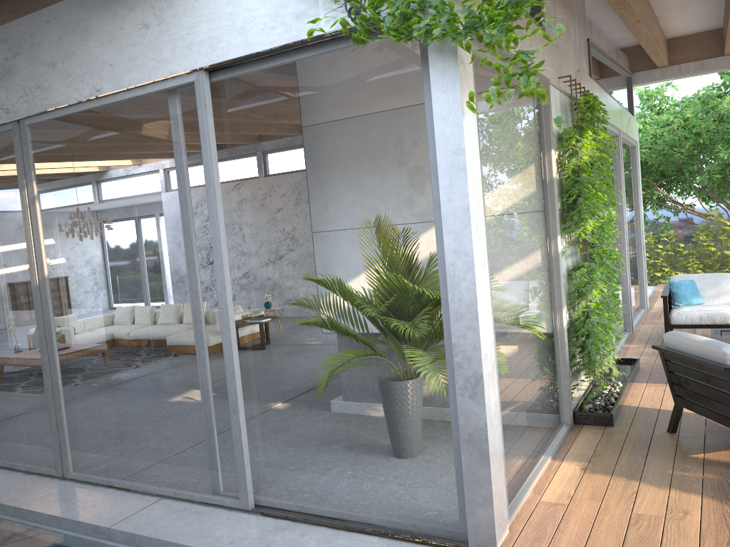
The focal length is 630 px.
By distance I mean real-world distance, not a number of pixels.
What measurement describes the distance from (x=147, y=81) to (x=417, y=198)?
6.46 ft

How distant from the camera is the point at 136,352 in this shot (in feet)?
14.2

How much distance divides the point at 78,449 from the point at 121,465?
47 cm

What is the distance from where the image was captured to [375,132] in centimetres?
337

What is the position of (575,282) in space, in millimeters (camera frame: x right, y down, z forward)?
(1657, 70, 4973)

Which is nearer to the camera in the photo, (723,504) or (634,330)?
(723,504)

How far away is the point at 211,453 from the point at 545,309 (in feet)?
8.16

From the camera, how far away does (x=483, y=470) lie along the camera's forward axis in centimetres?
316

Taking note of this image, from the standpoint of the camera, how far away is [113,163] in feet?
13.9

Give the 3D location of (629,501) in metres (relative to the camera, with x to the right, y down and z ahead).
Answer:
(1.49, 1.29, 3.57)

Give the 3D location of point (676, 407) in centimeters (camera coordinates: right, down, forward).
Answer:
(225, 97, 457)

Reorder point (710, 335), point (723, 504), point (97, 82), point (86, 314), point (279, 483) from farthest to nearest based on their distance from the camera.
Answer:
1. point (710, 335)
2. point (86, 314)
3. point (97, 82)
4. point (279, 483)
5. point (723, 504)

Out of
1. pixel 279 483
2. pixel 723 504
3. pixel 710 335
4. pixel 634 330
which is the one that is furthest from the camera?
pixel 634 330

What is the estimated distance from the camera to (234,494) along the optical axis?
402 cm

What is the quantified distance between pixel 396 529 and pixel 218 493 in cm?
125

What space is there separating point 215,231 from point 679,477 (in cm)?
318

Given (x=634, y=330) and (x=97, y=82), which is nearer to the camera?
(x=97, y=82)

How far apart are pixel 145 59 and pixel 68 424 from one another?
2744 mm

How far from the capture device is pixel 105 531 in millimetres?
3944

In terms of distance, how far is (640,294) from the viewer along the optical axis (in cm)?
977

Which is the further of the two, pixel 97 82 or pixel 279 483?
pixel 97 82

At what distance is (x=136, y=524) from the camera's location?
3.93m

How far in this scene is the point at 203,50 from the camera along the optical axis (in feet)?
12.3
